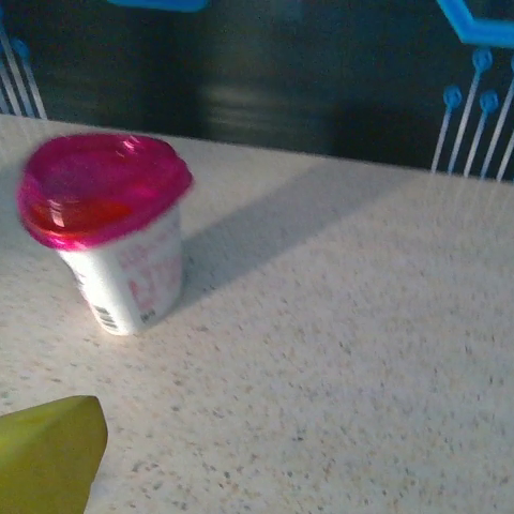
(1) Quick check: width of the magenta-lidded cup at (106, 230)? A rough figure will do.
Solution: 9 cm
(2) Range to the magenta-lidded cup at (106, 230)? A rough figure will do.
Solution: 21 cm
